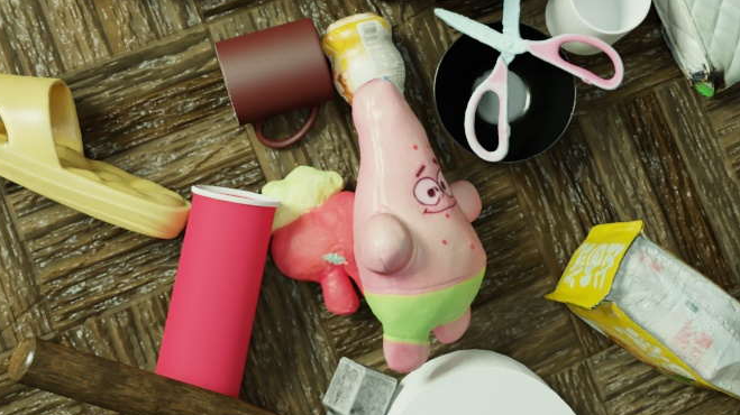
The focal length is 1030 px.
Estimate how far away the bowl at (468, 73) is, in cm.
91.4
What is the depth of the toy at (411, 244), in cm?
83.6
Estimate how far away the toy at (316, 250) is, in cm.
87.0
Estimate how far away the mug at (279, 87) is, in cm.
87.8
